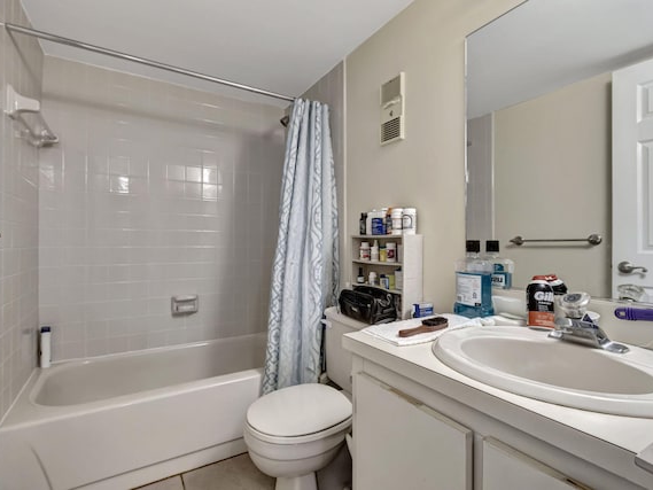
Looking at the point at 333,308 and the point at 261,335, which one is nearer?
the point at 333,308

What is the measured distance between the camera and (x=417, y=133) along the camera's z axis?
56.0 inches

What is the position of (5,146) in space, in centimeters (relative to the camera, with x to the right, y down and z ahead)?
(-130, -40, 123)

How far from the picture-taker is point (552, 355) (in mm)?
842

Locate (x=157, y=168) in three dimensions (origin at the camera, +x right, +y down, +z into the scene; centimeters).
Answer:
(-114, -52, 209)

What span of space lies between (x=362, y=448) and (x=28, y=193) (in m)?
1.94

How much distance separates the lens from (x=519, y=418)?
0.54 m

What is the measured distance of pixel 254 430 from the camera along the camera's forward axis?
45.2 inches

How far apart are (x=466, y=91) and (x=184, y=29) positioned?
140 cm

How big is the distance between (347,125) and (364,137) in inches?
7.5

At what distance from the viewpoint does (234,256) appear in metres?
2.39

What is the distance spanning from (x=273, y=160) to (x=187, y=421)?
187 cm

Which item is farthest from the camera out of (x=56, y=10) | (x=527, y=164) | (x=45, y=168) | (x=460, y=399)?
(x=45, y=168)

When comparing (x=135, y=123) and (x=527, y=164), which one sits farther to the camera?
(x=135, y=123)

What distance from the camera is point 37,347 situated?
5.63 ft

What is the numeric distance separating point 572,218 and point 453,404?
2.30 ft

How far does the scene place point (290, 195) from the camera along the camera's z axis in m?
1.83

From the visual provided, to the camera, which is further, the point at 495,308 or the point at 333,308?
the point at 333,308

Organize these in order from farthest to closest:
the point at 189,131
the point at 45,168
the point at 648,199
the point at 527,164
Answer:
the point at 189,131, the point at 45,168, the point at 527,164, the point at 648,199

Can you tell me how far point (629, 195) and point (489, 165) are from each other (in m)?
0.41

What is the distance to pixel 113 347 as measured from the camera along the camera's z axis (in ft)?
6.47

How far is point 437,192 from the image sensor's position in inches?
52.7

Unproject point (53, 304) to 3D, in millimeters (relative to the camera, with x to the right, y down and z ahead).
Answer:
(-1615, 353, 1807)
